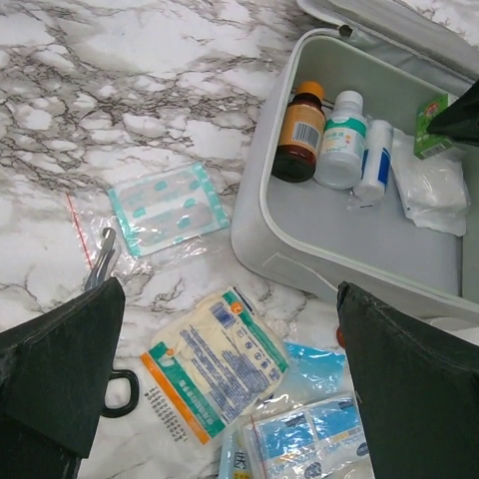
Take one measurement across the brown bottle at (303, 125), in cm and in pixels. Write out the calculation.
Real size ≈ 10.4 cm
Edge pixels: (290, 182), (313, 82)
Size in the image = √((313 - 290)² + (182 - 82)²) = 103 px
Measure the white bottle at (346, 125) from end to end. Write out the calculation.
Real size ≈ 10.4 cm
Edge pixels: (335, 189), (353, 90)
Size in the image = √((353 - 335)² + (189 - 90)²) = 101 px
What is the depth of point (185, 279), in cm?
32.8
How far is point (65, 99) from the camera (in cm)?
35.1
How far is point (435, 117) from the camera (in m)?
0.369
